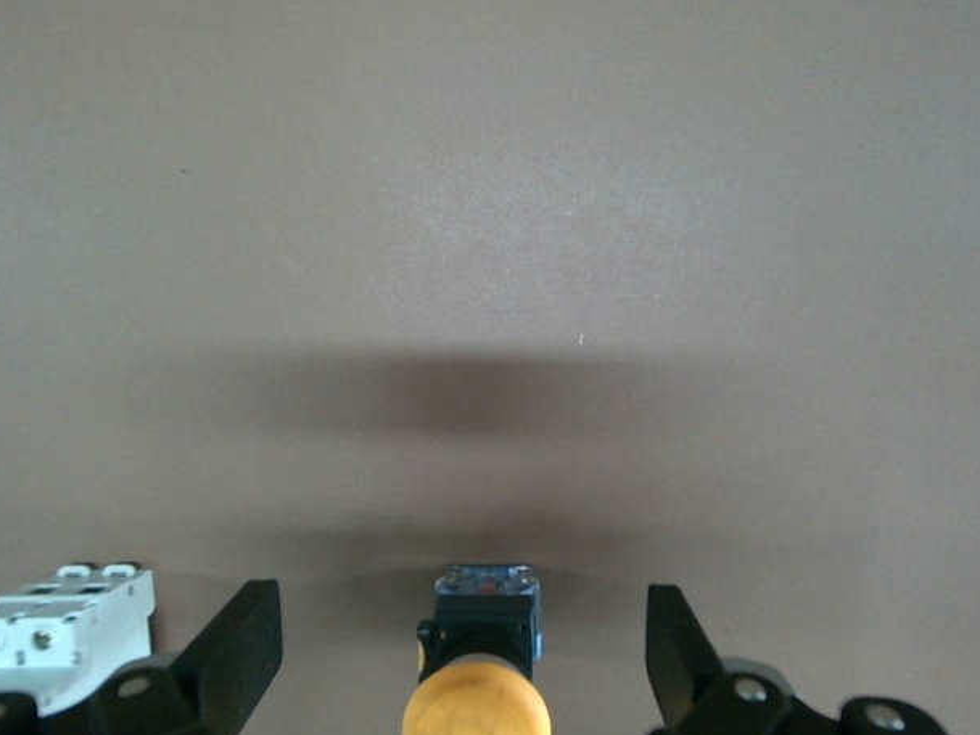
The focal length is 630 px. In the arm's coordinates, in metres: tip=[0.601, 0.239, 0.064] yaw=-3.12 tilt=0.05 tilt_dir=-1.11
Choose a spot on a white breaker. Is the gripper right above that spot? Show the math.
White breaker: at (73, 628)
Spot straight below the gripper: (484, 519)
Offset right in the image: about -0.128 m
Offset up in the image: about -0.021 m
Image right, in the arm's axes = (cos(yaw), sin(yaw)) = (cos(-3.12), sin(-3.12)) = (-1.000, -0.022)
Image up, in the arm's axes = (-sin(yaw), cos(yaw)) = (0.022, -1.000)
Move = offset right * image right + offset up * image up = -0.128 * (-1.000, -0.022) + (-0.021) * (0.022, -1.000) = (0.128, 0.024) m
New position = tip + move = (0.601, 0.239) + (0.128, 0.024) = (0.729, 0.263) m
Distance to move = sqrt(0.128^2 + 0.024^2) = 0.130 m
Lined up (within 0.02 m)? 0.130 >= 0.02, so no
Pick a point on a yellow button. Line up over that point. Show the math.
Yellow button: at (472, 710)
Spot straight below the gripper: (484, 519)
Offset right in the image: about 0.000 m
Offset up in the image: about -0.026 m
Image right, in the arm's axes = (cos(yaw), sin(yaw)) = (cos(-3.12), sin(-3.12)) = (-1.000, -0.022)
Image up, in the arm's axes = (-sin(yaw), cos(yaw)) = (0.022, -1.000)
Move = offset right * image right + offset up * image up = 0.000 * (-1.000, -0.022) + (-0.026) * (0.022, -1.000) = (-0.001, 0.026) m
New position = tip + move = (0.601, 0.239) + (-0.001, 0.026) = (0.600, 0.265) m
Distance to move = sqrt((-0.001)^2 + 0.026^2) = 0.026 m
Lined up before the move (within 0.02 m)? 0.026 >= 0.02, so no
